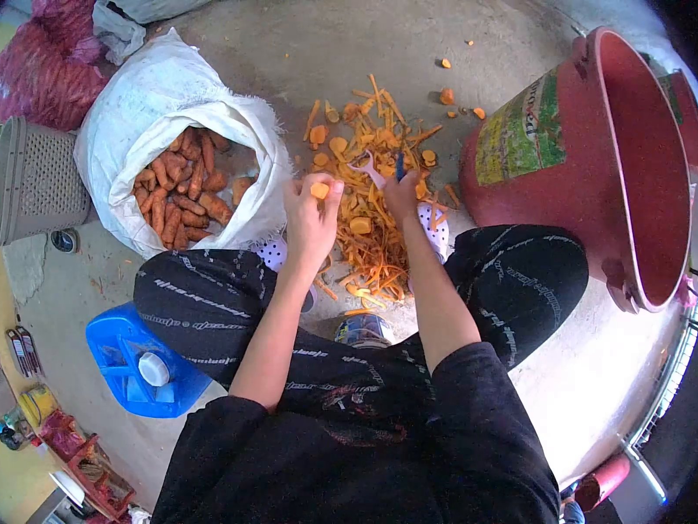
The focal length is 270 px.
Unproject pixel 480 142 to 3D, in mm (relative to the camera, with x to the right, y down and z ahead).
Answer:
(298, -265, 507)

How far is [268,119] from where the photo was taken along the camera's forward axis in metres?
0.580

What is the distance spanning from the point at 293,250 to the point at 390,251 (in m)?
0.392

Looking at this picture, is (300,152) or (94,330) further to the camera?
(300,152)

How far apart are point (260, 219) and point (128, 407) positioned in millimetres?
588

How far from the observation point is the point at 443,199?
67.8cm

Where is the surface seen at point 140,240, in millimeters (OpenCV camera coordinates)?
(-508, -55, 512)

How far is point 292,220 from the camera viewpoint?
32.7 cm

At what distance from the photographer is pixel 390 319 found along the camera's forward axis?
0.724 metres

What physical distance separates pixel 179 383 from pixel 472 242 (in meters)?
0.644

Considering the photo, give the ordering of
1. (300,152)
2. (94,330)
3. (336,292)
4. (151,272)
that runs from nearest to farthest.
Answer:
(151,272)
(94,330)
(300,152)
(336,292)

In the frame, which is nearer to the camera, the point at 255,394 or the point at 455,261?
the point at 255,394

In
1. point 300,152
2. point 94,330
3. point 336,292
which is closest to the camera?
point 94,330

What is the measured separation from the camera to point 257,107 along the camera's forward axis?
558mm

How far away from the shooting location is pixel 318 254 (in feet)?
1.083

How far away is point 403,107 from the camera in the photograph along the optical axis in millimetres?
629

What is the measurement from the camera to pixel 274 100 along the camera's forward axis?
629mm

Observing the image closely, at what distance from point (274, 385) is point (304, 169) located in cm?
52.6

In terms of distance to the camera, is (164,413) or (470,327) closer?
(470,327)

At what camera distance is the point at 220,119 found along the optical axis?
46.1cm

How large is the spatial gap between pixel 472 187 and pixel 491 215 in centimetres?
10.3

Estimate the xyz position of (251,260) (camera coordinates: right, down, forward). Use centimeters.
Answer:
(-19.3, -0.2, 50.7)

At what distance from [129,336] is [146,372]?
78 millimetres
